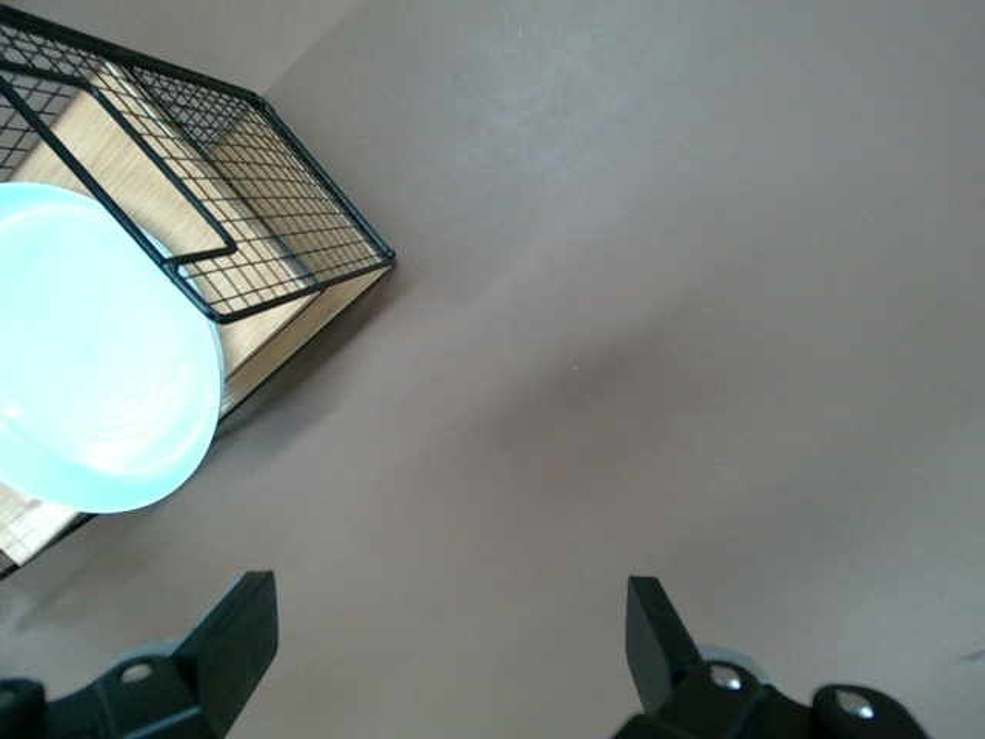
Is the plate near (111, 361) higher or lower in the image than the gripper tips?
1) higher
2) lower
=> 1
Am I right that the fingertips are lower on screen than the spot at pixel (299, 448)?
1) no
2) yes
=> 2
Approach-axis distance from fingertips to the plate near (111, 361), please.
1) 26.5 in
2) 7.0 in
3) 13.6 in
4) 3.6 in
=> 2
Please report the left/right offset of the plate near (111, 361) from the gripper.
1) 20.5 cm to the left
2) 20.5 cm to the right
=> 1
